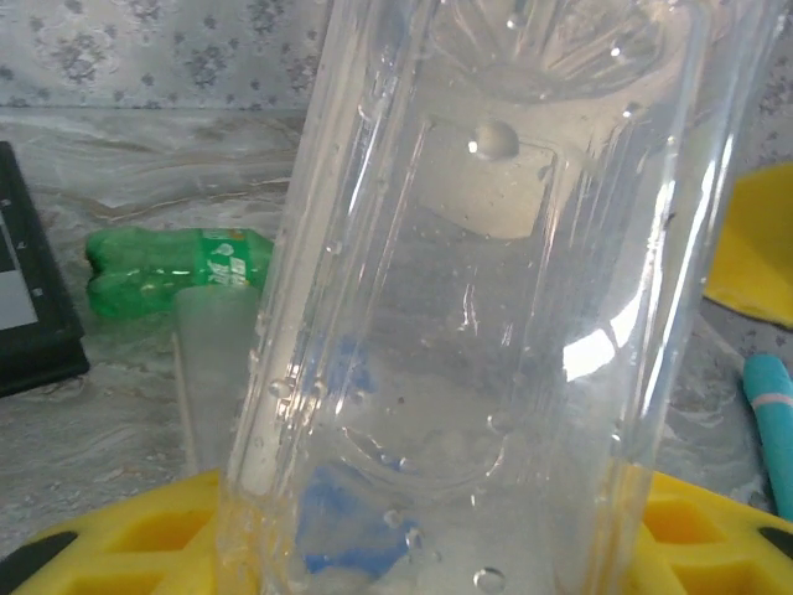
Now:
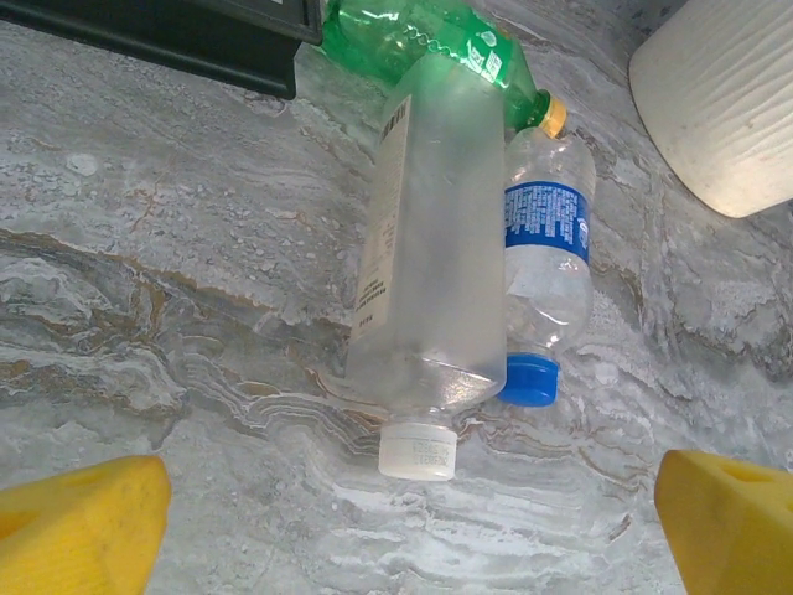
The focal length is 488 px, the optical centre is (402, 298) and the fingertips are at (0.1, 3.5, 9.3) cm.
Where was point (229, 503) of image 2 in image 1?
out of view
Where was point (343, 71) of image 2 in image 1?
[128, 317]
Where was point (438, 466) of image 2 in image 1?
out of view
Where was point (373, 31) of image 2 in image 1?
[130, 286]
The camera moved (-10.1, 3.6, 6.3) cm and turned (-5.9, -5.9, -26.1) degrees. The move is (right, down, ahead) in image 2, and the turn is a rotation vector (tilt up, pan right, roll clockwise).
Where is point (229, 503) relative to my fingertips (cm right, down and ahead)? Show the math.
In image 1: out of view, so can't triangulate
Depth ~ 17.9 cm
Right of the camera = (x - centre x) * depth / focal length = (229 - 402) * 17.9 / 488 = -6.3 cm
Down from the camera = (y - centre y) * depth / focal length = (503 - 298) * 17.9 / 488 = 7.5 cm
From the fingertips = (right, down, depth) - fingertips = (-6.3, 7.5, 17.9) - (0.1, 3.5, 9.3) = (-6.4, 4.0, 8.6) cm
Would the fingertips close on that exact spot? no
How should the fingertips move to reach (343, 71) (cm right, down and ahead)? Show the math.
In image 1: (128, 317)
Lens distortion: small
Corrected for the turn = (128, 317) rotated by (5.9, 5.9, 26.1) degrees = (216, 161)
Shift in x = 216 - 343 = -127 px
Pixels from centre = 216 - 402 = -186 px
Depth = (focal length * move right - pixels from centre * move ahead) / shift = (488 * (-10.1) - (-186) * 6.3) / (-127) = (-4928.8 - (-1171.8)) / (-127) = -3757 / (-127) = 29.6 cm
Right of the camera = (x - centre x) * depth / focal length = (343 - 402) * 29.6 / 488 = -3.6 cm
Down from the camera = (y - centre y) * depth / focal length = (71 - 298) * 29.6 / 488 = -13.8 cm
From the fingertips = (right, down, depth) - fingertips = (-3.6, -13.8, 29.6) - (0.1, 3.5, 9.3) = (-3.7, -17.3, 20.3) cm
Would the fingertips close on that exact spot? no
